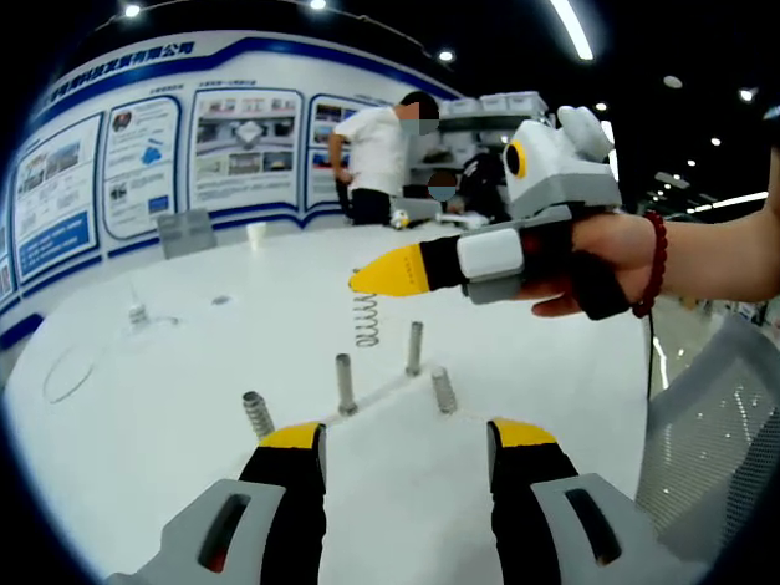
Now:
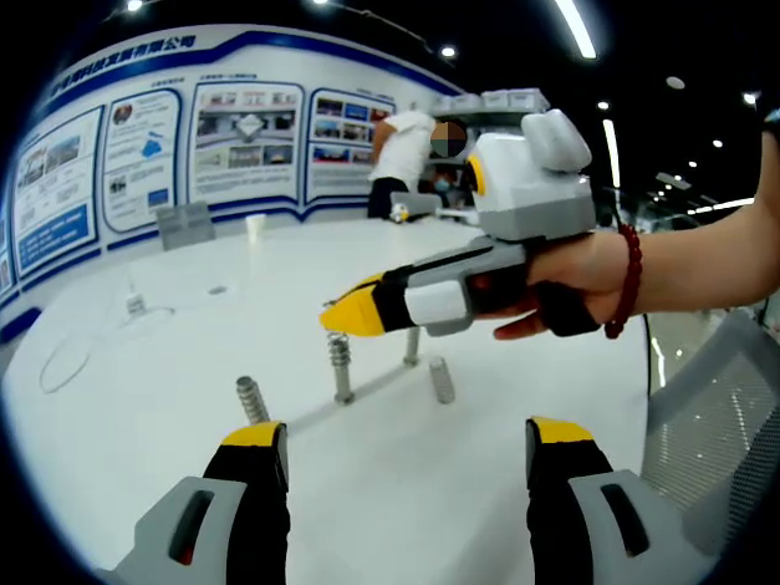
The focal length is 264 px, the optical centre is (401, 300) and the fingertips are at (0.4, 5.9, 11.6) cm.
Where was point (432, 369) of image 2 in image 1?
[434, 379]
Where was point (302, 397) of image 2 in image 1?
[307, 410]
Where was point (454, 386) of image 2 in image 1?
[456, 396]
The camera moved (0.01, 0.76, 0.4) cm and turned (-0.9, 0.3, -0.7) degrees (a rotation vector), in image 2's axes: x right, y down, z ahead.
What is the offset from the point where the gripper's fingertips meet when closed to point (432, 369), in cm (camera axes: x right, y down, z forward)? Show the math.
In image 1: (434, 379)
Lens distortion: small
Without the rotation = (434, 379) rotated by (0.9, -0.3, 0.7) degrees = (432, 375)
Parallax in y = 375 - 369 = 6 px, too small to triangulate
Estimated depth: about 24.9 cm
Right of the camera: about 3.0 cm
Down from the camera: about 6.7 cm
Offset = (right, down, depth) - fingertips = (3.0, 6.7, 24.9) - (0.4, 5.9, 11.6) = (2.6, 0.8, 13.3) cm
Would closing now pinch that exact spot? no
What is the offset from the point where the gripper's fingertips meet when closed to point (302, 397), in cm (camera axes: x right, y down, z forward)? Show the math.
In image 1: (307, 410)
Lens distortion: too large to triangulate
Estimated depth: about 20.8 cm
Right of the camera: about -8.6 cm
Down from the camera: about 8.5 cm
Offset = (right, down, depth) - fingertips = (-8.6, 8.5, 20.8) - (0.4, 5.9, 11.6) = (-9.0, 2.6, 9.2) cm
Would closing now pinch that exact spot? no
